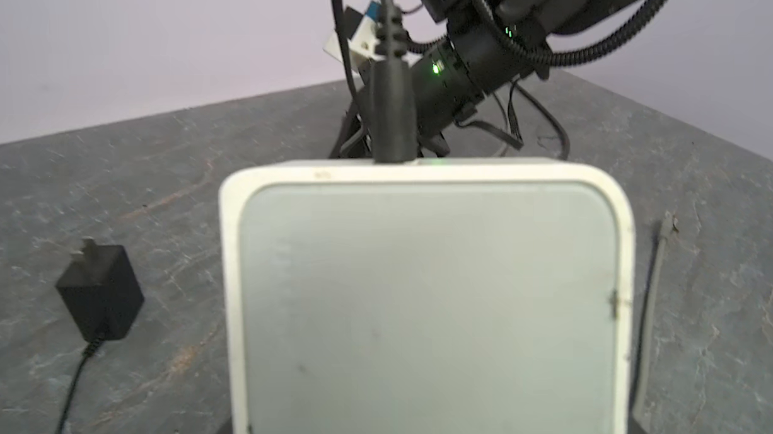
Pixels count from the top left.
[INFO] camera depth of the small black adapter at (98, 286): 0.26 meters.
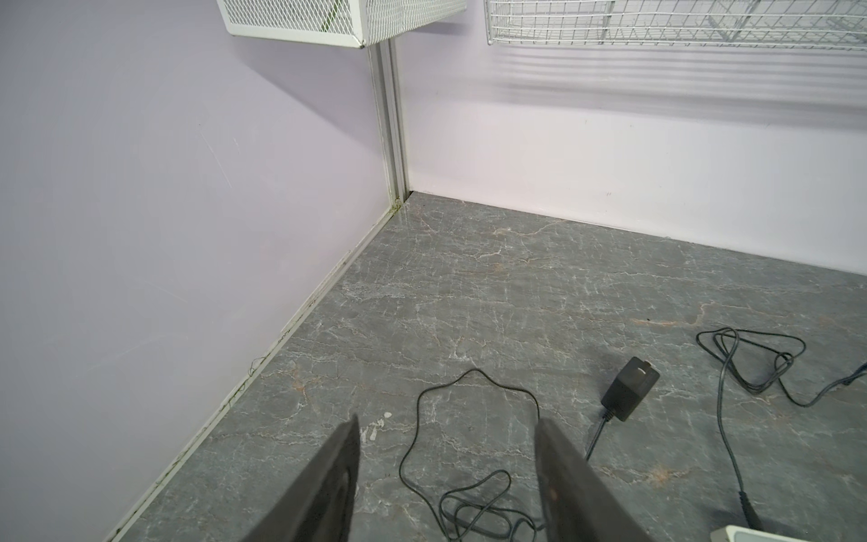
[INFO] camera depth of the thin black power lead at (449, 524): 0.25 meters.
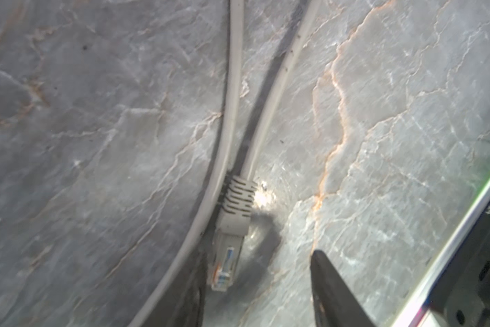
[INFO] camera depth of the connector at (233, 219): 0.10 meters.
